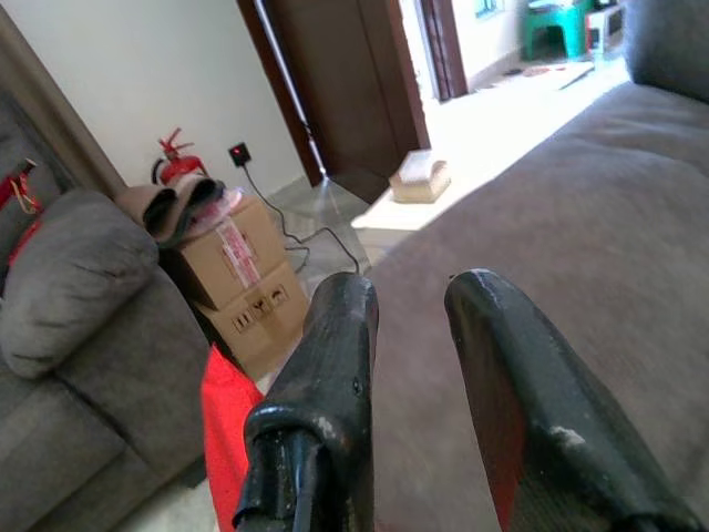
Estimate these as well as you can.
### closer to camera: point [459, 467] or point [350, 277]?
point [350, 277]

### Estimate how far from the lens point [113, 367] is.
around 0.762 m

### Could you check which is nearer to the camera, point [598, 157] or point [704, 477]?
point [704, 477]

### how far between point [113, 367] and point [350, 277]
around 0.804 m

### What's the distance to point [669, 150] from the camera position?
around 0.441 m

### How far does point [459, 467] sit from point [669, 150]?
around 0.389 m

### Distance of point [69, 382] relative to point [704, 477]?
around 0.824 m

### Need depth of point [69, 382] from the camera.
around 0.729 m

